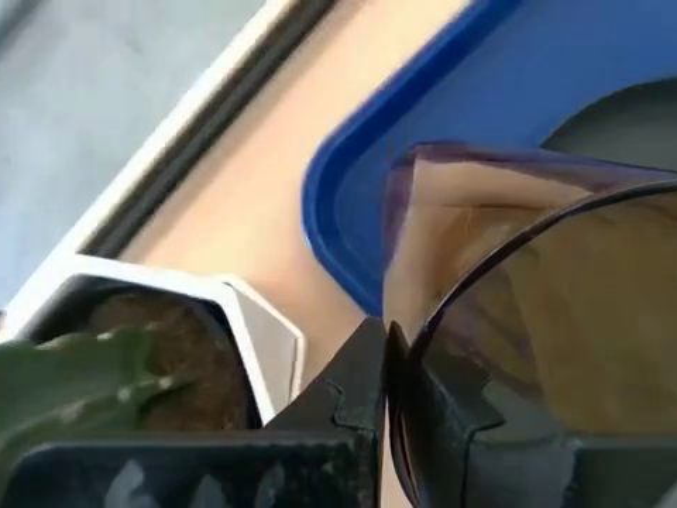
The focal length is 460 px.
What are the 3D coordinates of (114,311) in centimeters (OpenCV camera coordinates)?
(-11.7, 3.0, 24.1)

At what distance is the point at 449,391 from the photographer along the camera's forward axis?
0.07m

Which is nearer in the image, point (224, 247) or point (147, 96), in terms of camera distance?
point (224, 247)

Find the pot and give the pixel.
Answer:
(199, 346)

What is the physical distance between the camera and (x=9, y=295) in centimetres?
138.8

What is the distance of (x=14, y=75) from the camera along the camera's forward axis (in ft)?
4.83

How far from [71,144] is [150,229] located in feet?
4.13

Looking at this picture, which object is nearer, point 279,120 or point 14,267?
point 279,120

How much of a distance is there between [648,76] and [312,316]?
0.31 meters

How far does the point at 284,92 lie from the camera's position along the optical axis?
381 mm

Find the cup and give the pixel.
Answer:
[600, 332]

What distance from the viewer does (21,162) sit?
56.60 inches

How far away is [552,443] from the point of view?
39 mm

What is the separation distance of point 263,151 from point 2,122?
151.8cm

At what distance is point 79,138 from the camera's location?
1.41 metres

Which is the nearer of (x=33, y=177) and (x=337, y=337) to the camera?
(x=337, y=337)

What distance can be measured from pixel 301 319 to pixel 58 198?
1.34 metres

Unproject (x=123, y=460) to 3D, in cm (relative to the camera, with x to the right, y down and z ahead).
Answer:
(-1.6, 1.6, 3.5)

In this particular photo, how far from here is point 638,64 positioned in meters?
0.34
